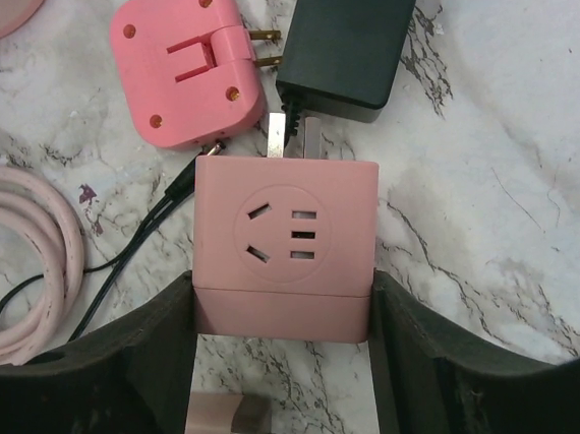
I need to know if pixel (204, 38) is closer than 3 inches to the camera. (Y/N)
N
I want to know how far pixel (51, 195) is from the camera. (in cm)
19.2 centimeters
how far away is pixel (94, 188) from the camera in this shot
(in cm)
19.6 centimeters
